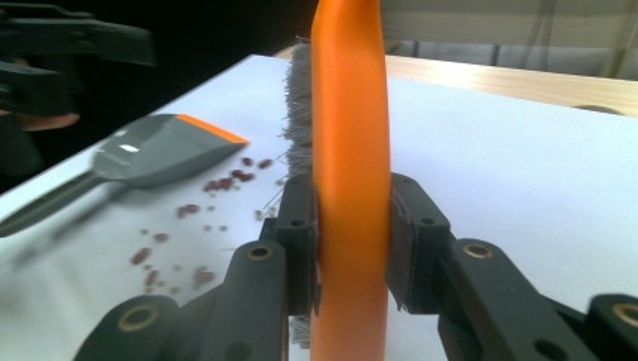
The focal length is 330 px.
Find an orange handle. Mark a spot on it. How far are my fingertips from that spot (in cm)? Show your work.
Where the fingertips would meet: pixel (344, 198), depth ~ 11.2 cm
Orange handle: pixel (351, 139), depth ~ 8.2 cm
Ahead = object depth - fingertip depth = 8.2 - 11.2 = -3.0 cm
Right of the fingertips ~ -0.1 cm
Down from the fingertips ~ -1.7 cm
Total distance = sqrt(ahead**2 + right**2 + down**2) = sqrt((-3.0)**2 + (-0.1)**2 + (-1.7)**2) = 3.4 cm
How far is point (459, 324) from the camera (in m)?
0.064
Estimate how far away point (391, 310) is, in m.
0.206
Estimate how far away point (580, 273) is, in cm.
19.5
